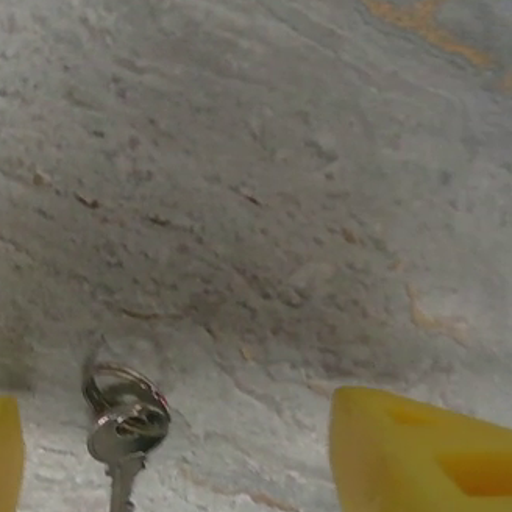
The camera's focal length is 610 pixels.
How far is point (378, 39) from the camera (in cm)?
8.0
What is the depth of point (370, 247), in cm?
9.2
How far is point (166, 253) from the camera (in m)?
0.092
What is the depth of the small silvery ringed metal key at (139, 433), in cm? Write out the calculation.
Physical size: about 1.4 cm
Edge pixels: (87, 438), (168, 431)
Size in the image = sqrt((168 - 87)^2 + (438 - 431)^2) = 81 px
Distance = focal length * physical size / size in the image = 610 * 1.4 / 81 = 10.5 cm
